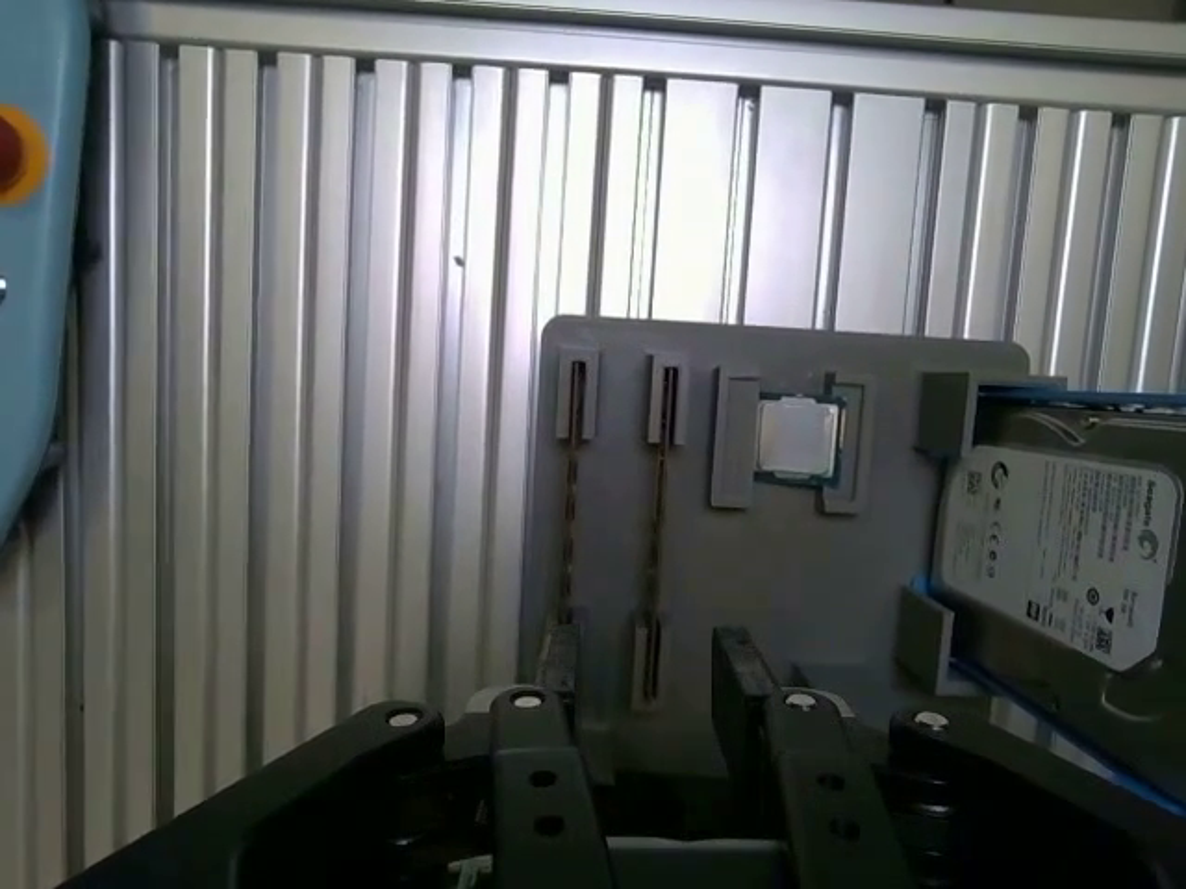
<question>How much jaw opening does the processor chip require?</question>
<answer>About 31 millimeters.</answer>
<question>Which one is more distant from the lens: the hard drive or the grey tray?</question>
<answer>The grey tray.</answer>
